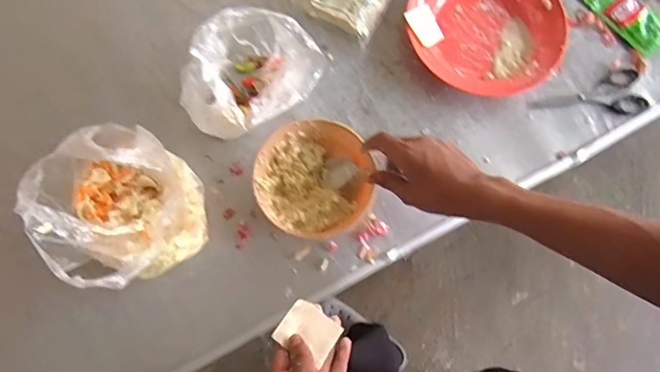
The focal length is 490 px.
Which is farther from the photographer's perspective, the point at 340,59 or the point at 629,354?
the point at 629,354

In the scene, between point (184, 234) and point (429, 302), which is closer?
point (184, 234)

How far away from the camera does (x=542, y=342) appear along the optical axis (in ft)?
4.209

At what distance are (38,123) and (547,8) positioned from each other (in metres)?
0.703

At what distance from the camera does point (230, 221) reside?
621 millimetres

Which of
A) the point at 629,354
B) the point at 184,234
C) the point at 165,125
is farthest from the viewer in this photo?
the point at 629,354

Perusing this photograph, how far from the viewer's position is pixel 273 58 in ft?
2.116

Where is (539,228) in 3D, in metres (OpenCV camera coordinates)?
(0.196, 0.040, 0.457)

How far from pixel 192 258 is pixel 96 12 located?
380 mm

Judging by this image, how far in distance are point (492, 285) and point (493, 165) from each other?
781mm

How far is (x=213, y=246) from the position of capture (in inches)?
23.98

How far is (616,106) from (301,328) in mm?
516

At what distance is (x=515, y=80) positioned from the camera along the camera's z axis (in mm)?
653

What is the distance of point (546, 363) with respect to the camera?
4.164 feet

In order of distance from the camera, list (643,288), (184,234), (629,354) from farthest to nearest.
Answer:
(629,354) → (184,234) → (643,288)

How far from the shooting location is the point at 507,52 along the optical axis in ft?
2.229

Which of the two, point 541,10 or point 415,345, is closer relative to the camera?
point 541,10

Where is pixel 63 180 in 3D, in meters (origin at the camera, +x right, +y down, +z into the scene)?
(-0.286, -0.006, 0.523)

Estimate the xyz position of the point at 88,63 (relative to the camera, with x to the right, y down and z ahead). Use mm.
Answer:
(-328, -165, 662)

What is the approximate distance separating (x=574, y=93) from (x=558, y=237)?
0.998ft

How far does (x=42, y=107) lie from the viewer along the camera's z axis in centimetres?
64.4

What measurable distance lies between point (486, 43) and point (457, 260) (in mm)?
776

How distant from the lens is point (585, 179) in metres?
1.392
